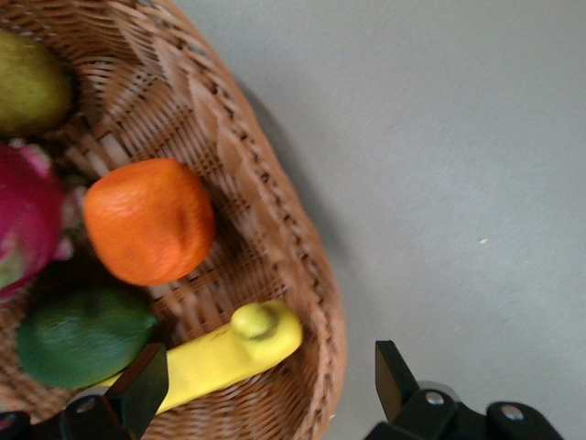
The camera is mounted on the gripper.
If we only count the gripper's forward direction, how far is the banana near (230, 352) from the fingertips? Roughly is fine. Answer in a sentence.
Projected onto the approach axis, the distance from the fingertips to the banana near (230, 352) comes to 5cm.
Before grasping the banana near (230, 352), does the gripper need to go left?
Yes
